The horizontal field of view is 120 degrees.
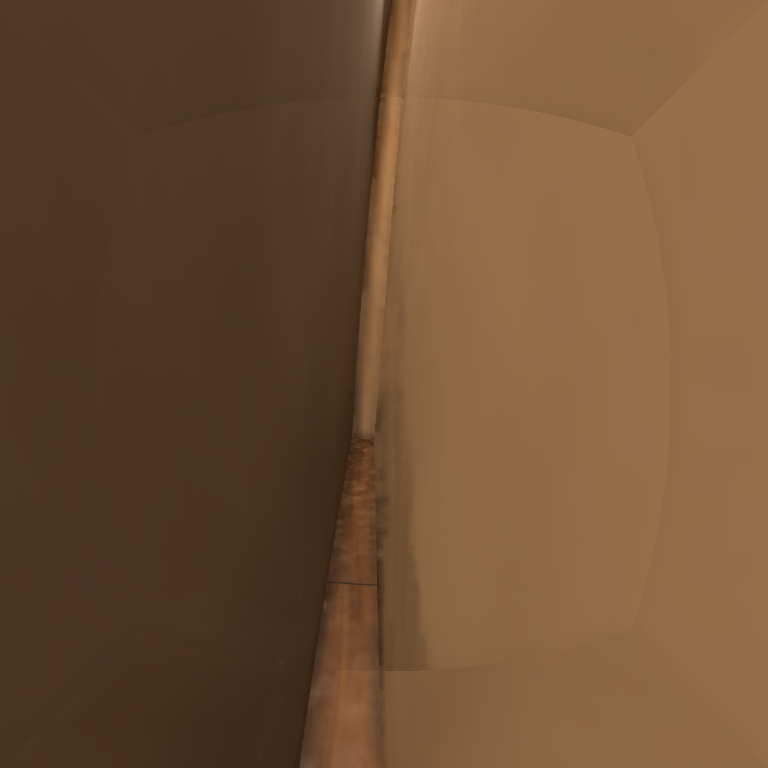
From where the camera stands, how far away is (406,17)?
1.261 m

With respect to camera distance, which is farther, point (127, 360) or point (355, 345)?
point (355, 345)

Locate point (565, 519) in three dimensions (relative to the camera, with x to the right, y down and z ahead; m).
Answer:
(0.038, 0.028, 0.067)

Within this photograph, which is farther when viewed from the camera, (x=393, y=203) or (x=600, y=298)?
(x=393, y=203)

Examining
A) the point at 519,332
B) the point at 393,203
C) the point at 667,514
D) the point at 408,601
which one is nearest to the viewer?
the point at 667,514

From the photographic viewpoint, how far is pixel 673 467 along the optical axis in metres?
0.039

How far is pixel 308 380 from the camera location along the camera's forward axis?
34.2cm

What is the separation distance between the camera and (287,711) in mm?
234

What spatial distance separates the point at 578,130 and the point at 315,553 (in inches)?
20.01

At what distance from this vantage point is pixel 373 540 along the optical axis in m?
0.822

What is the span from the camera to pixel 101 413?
0.203 feet

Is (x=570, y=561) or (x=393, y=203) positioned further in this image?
(x=393, y=203)

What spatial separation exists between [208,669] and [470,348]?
176 millimetres

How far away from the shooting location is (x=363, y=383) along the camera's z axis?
1572 millimetres

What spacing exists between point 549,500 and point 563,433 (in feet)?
0.053

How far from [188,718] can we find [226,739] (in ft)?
0.177

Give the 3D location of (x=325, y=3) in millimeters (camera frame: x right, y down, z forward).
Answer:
(-44, -285, 164)

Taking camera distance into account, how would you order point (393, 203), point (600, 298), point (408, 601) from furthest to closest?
point (393, 203) > point (408, 601) > point (600, 298)

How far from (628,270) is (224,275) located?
0.127m

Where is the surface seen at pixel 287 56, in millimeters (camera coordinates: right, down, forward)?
(-51, -172, 133)

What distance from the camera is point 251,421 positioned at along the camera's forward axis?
17.4cm

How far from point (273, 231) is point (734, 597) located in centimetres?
21.2

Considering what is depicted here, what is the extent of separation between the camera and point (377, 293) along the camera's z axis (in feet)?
4.963
